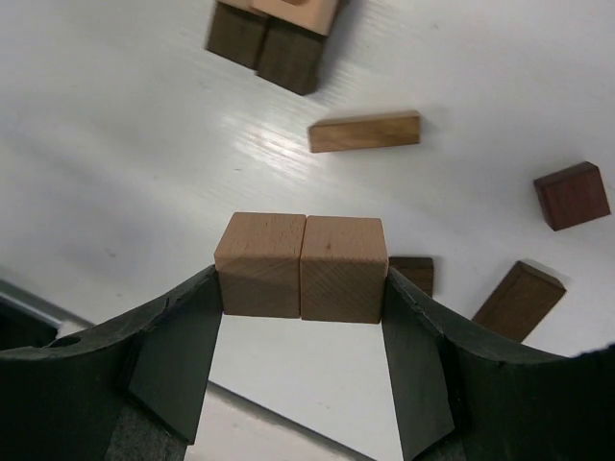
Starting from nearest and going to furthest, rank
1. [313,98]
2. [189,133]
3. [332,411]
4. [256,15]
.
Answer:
1. [256,15]
2. [313,98]
3. [189,133]
4. [332,411]

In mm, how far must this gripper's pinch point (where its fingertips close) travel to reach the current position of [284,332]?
166

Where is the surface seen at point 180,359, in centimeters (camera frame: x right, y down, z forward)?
(-3.6, 3.5, 10.1)

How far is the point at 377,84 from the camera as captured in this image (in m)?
0.218

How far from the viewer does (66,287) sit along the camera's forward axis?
332 mm

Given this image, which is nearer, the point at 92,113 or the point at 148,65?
the point at 148,65

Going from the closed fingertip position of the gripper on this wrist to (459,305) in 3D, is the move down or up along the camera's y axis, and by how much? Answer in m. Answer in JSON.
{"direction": "down", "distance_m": 0.035}

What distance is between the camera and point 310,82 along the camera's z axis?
20.1 centimetres

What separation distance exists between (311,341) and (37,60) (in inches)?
11.01

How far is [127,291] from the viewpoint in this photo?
0.318 m

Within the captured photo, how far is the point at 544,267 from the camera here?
0.781 feet

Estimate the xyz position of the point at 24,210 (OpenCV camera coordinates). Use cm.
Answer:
(-24.0, -1.5, 30.8)

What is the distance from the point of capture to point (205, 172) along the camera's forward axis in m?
0.261

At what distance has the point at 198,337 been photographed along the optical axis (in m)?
0.117

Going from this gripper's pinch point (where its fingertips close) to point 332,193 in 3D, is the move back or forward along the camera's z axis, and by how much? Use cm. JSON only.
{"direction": "forward", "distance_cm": 9.9}

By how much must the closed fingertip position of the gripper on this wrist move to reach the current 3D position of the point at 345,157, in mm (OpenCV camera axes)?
(24, -63, 88)

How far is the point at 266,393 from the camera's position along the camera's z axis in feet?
1.084

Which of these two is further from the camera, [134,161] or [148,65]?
[134,161]

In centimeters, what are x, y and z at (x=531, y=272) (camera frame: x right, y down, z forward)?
(13.3, 2.7, 23.0)

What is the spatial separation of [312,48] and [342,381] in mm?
247

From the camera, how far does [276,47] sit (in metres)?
0.194

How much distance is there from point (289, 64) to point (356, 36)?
0.149ft

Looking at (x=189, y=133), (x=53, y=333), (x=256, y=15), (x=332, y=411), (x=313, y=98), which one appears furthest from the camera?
(x=53, y=333)

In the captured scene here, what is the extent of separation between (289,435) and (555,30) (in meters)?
0.356

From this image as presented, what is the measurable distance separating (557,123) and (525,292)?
10.1 cm

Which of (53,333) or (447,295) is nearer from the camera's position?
(447,295)

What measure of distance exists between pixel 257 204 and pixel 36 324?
25.8cm
